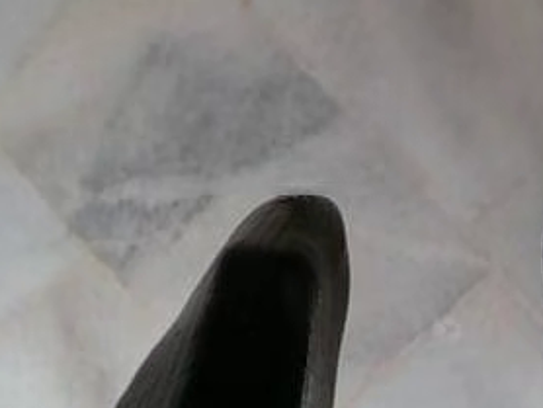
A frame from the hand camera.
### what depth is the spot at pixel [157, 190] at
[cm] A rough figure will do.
roughly 73 cm

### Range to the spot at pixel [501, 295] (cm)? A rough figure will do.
roughly 64 cm

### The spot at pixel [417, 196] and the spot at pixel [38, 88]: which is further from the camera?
the spot at pixel [38, 88]

